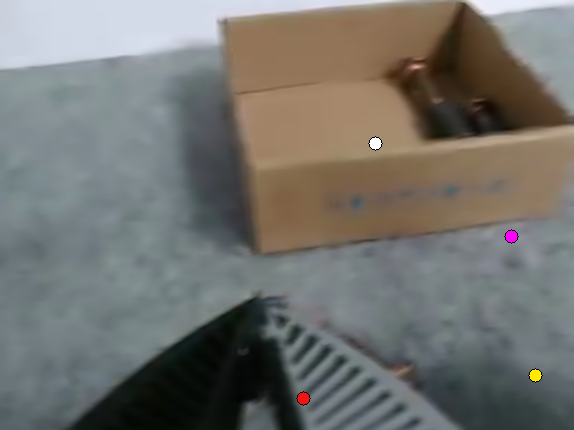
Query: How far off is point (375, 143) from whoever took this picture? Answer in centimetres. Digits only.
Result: 36.0
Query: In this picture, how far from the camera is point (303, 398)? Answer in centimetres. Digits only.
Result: 10.2
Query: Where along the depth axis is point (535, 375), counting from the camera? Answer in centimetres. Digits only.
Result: 24.2
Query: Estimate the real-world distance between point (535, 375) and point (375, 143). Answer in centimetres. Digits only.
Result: 16.2
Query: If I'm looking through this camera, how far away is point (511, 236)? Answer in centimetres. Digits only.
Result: 30.2
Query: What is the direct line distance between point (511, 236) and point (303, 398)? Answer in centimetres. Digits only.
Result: 22.7
